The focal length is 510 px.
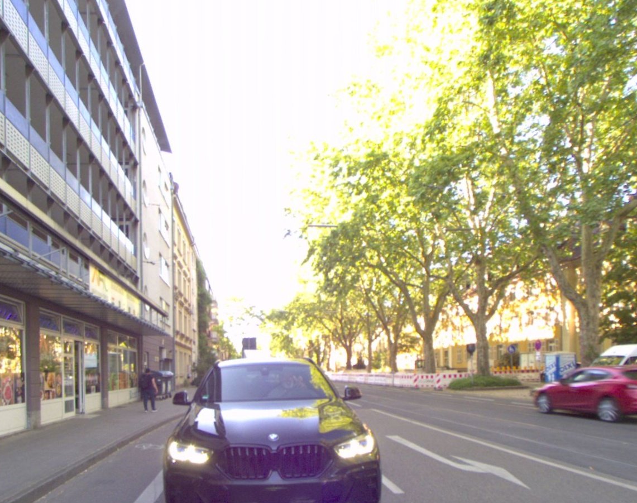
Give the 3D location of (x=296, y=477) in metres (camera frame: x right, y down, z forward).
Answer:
(-0.18, 1.82, 3.84)

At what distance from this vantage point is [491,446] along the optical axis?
394 inches

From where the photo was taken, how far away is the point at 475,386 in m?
33.4

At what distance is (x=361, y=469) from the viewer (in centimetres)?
419

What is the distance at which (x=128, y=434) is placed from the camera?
38.0 ft

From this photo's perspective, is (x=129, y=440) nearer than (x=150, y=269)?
Yes

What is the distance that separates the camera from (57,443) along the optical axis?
9597 mm

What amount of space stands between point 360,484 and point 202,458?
4.42 feet

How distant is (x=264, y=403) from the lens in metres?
7.19

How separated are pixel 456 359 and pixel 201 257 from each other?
116 ft

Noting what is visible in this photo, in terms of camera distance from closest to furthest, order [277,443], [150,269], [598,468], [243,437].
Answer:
[277,443] < [243,437] < [598,468] < [150,269]

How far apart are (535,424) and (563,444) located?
382cm

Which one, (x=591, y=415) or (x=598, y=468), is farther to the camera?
(x=591, y=415)

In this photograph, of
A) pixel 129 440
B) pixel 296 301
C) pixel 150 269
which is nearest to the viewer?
pixel 129 440

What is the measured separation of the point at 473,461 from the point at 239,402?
4.55 m

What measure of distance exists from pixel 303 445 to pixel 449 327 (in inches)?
2708

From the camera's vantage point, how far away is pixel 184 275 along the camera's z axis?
4409 centimetres

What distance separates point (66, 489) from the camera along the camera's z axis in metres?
6.45

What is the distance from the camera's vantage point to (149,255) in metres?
27.0

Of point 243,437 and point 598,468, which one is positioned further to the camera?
point 598,468

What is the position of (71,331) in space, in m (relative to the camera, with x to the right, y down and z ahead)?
(-8.34, 2.62, 16.12)

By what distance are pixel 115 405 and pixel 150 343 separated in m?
7.51

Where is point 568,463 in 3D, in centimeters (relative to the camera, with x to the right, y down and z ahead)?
(402, 343, 815)
